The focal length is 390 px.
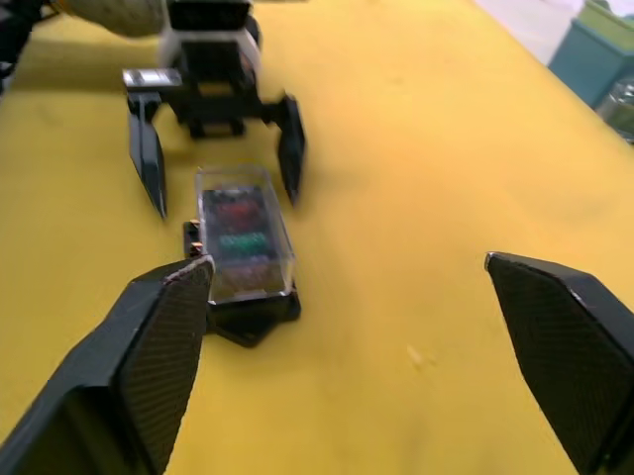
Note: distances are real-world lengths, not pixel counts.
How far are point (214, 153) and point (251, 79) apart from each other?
53mm

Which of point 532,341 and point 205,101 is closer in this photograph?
point 532,341

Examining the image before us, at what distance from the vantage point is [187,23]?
223 millimetres

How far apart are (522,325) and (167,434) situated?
0.252ft

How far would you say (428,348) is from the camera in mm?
189

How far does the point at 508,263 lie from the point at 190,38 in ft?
0.722

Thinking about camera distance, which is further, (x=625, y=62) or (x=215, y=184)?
(x=625, y=62)

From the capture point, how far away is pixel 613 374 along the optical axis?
0.060 metres

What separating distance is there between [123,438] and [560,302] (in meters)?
0.080

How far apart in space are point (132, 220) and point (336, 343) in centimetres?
12.8

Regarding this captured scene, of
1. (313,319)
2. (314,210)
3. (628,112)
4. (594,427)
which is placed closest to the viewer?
(594,427)

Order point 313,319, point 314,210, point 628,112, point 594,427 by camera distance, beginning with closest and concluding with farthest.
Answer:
1. point 594,427
2. point 313,319
3. point 314,210
4. point 628,112

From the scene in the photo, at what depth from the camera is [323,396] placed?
0.168 meters

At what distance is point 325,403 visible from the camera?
0.166 meters

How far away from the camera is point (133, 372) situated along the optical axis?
0.059 meters

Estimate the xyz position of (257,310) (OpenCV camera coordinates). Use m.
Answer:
(-0.027, 0.034, 0.175)

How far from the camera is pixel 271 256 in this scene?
0.573ft

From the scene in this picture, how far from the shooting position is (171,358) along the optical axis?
72 millimetres

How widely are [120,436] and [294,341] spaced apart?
0.412 ft

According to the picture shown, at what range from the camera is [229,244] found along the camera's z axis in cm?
17.6

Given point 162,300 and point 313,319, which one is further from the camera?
point 313,319

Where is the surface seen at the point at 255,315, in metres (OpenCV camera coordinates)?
(-0.028, 0.036, 0.178)

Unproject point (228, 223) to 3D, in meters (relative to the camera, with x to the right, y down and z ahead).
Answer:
(-0.042, -0.006, 0.184)
